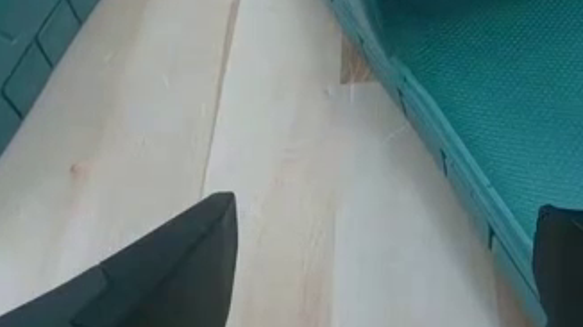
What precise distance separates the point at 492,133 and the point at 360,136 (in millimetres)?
48

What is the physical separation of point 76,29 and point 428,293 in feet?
0.594

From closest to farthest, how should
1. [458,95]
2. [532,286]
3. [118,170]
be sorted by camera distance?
1. [532,286]
2. [458,95]
3. [118,170]

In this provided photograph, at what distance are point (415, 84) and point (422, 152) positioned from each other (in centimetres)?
2.7

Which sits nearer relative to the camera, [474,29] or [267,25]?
[474,29]

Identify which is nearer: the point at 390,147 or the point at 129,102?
the point at 390,147

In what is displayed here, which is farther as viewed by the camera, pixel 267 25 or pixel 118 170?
pixel 267 25

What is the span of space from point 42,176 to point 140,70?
5.3 cm

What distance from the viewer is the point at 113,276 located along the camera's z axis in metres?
0.074

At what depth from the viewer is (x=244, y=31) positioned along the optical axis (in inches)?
9.04

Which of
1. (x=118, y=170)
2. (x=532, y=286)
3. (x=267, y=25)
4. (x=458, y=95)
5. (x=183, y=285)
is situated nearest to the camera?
(x=183, y=285)

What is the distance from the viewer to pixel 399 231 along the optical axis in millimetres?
169

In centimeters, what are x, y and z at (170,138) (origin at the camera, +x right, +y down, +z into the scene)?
(-4.2, -0.9, 20.7)

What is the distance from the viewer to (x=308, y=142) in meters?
0.193

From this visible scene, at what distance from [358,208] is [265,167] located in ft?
0.114

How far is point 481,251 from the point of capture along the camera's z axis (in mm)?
160

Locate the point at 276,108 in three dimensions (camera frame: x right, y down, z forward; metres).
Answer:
(-0.005, -0.020, 0.204)

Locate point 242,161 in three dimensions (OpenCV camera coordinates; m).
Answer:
(-0.016, -0.001, 0.195)

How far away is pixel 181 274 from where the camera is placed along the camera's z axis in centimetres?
7.8

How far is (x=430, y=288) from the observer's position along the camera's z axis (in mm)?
158

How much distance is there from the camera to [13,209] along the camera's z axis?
0.204 metres

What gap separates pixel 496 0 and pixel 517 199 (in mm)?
69

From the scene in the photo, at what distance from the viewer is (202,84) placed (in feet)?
0.715
